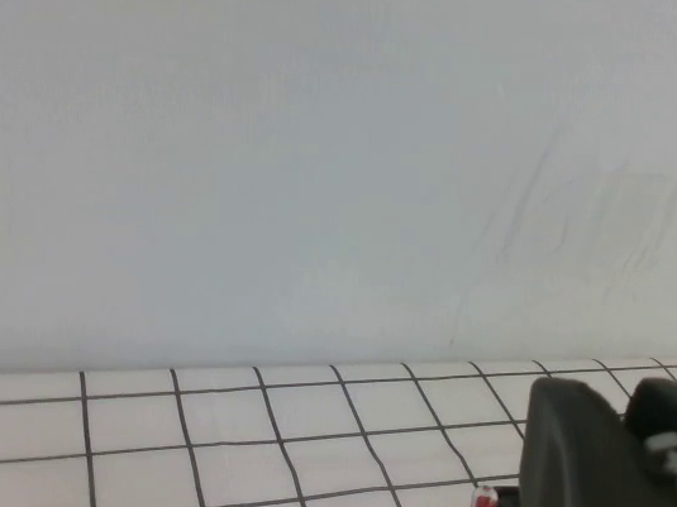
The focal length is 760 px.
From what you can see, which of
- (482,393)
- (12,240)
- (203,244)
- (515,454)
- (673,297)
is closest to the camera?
(12,240)

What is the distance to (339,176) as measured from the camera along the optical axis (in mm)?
406

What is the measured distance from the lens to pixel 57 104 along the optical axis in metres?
0.344

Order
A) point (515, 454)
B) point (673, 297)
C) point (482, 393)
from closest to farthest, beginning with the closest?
point (515, 454), point (482, 393), point (673, 297)

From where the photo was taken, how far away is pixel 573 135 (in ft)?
1.425

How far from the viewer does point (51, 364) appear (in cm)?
42.0

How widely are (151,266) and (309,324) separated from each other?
0.339 feet

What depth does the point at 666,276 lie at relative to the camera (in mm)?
519

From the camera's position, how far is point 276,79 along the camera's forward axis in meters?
0.366

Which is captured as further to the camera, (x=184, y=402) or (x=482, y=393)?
(x=482, y=393)

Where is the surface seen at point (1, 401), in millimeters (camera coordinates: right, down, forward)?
(-177, 78, 399)

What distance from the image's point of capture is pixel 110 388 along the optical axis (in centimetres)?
42.2

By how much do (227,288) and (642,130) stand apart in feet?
0.824

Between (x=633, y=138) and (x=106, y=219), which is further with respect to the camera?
(x=633, y=138)

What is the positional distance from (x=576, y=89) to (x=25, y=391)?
336 mm

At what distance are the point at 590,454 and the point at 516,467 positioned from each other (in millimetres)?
357

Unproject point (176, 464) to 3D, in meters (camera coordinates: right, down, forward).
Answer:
(-0.082, 0.107, 0.383)

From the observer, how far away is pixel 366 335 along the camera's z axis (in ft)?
1.555

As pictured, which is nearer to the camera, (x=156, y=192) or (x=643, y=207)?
(x=156, y=192)

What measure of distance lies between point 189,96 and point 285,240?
0.321 feet

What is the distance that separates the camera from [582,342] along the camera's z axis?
0.532 m

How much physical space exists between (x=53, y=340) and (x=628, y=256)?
35.3 centimetres

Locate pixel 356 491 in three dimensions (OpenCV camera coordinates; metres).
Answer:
(0.009, 0.122, 0.390)
